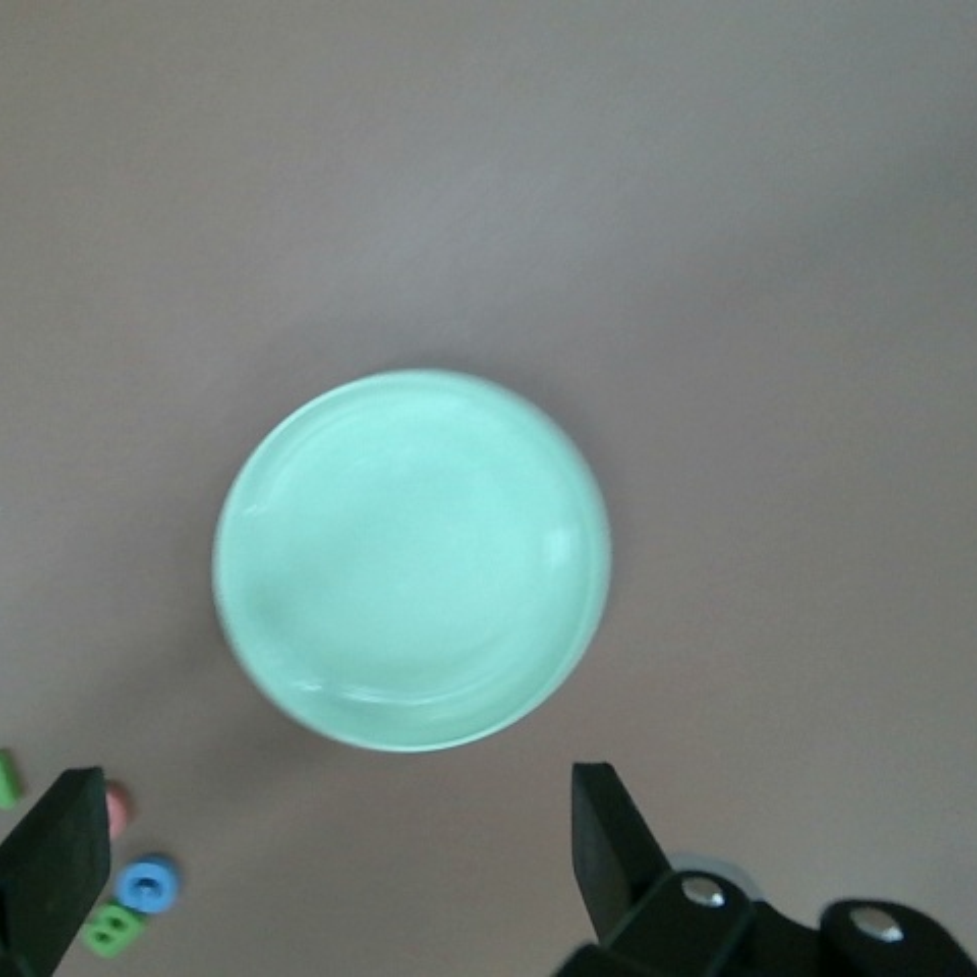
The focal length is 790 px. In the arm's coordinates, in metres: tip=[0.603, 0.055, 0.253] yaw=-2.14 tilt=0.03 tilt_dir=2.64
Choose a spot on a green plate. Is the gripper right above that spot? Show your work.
Green plate: pixel (412, 538)
Where the gripper would land: (365, 534)
Gap right in the image: about 0.024 m
Gap up in the image: about -0.002 m
Image right, in the arm's axes = (cos(yaw), sin(yaw)) = (cos(-2.14), sin(-2.14)) = (-0.539, -0.842)
Image up, in the arm's axes = (-sin(yaw), cos(yaw)) = (0.842, -0.539)
Move = gap right * image right + gap up * image up = 0.024 * (-0.539, -0.842) + (-0.002) * (0.842, -0.539) = (-0.015, -0.019) m
Target = tip + move = (0.603, 0.055) + (-0.015, -0.019) = (0.588, 0.036) m
Distance to move = sqrt((-0.015)^2 + (-0.019)^2) = 0.024 m
Lined up (within 0.02 m)? 0.024 >= 0.02, so no
